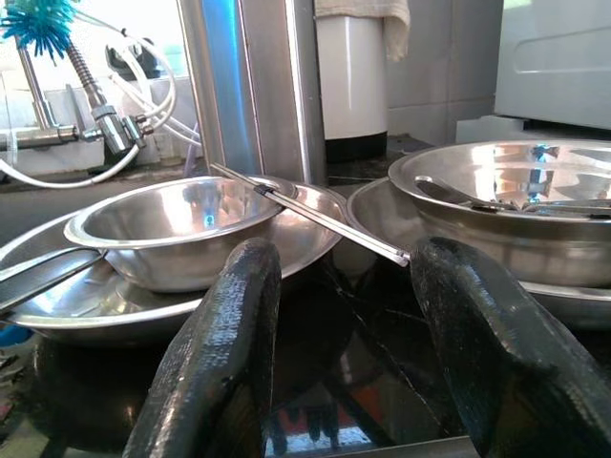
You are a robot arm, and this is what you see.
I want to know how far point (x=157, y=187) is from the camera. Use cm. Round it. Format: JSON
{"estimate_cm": 25}
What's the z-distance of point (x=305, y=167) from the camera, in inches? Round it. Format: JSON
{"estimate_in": 13}
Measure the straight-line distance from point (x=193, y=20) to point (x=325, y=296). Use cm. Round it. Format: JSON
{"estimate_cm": 24}
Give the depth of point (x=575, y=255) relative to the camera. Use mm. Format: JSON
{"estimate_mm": 157}
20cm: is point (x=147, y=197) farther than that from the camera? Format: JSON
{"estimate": true}
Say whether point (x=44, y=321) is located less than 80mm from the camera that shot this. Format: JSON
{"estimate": false}
